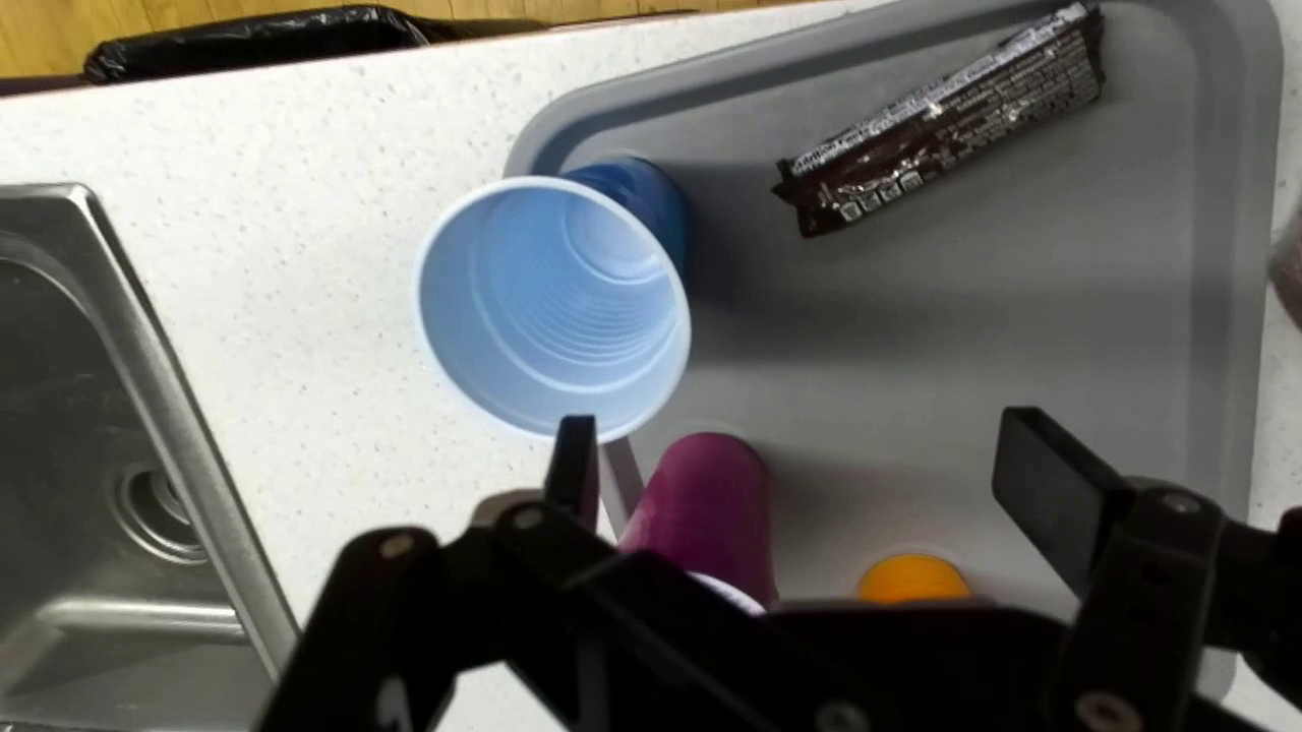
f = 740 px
Width of the brown snack bar at (1032, 79) greater than 6cm? Return JSON.
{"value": false}
Estimate the true distance between the grey tray at (1051, 283) and the brown snack bar at (1032, 79). In centimetres, please. Return JSON.
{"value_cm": 9.7}
Does the grey tray at (1051, 283) or the brown snack bar at (1032, 79) sit farther from the camera? Return JSON.
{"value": "grey tray"}
